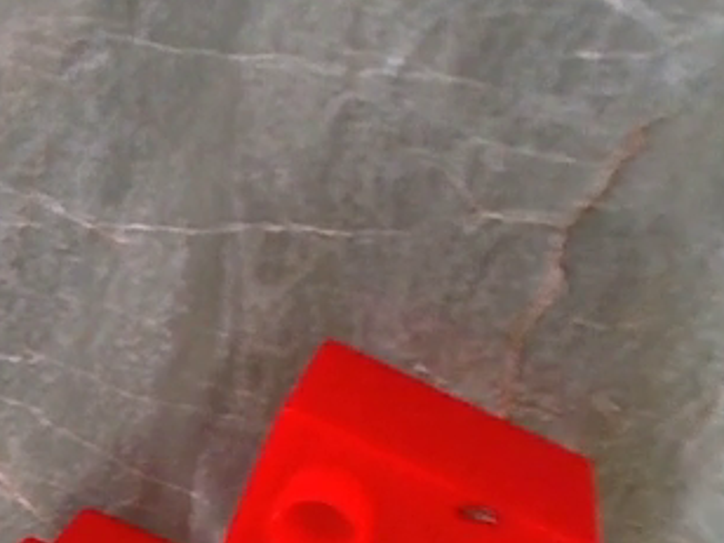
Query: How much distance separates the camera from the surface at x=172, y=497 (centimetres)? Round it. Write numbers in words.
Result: Eleven centimetres
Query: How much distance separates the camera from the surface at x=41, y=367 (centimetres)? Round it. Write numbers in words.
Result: Eleven centimetres
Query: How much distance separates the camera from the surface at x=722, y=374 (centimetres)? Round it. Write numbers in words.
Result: Nine centimetres
